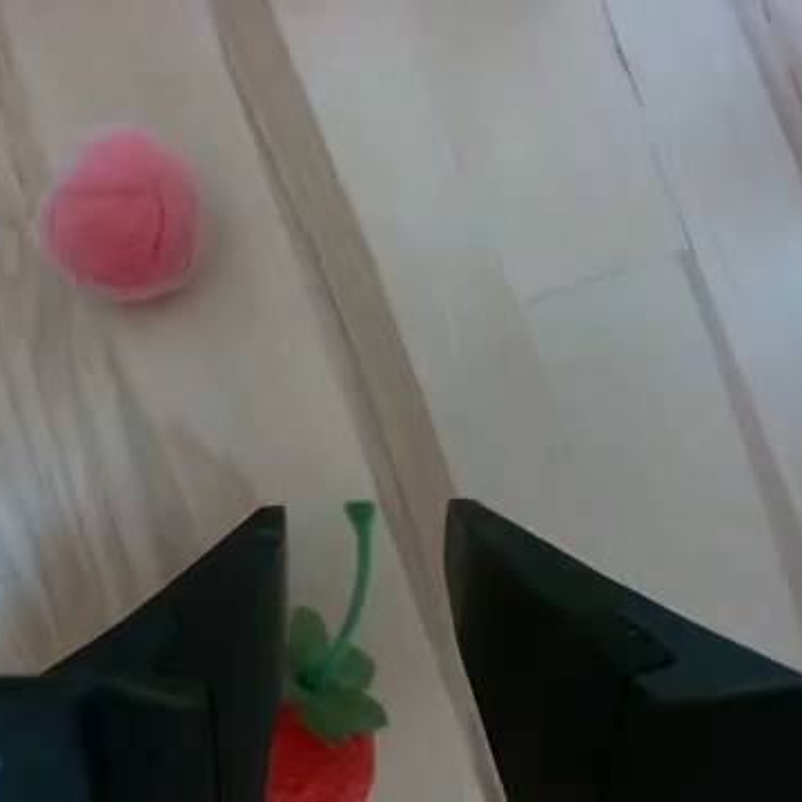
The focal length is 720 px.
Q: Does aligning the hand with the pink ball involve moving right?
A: no
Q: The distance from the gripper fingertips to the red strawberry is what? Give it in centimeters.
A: approx 5.3 cm
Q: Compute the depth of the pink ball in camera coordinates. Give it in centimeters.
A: It's 13.1 cm away.
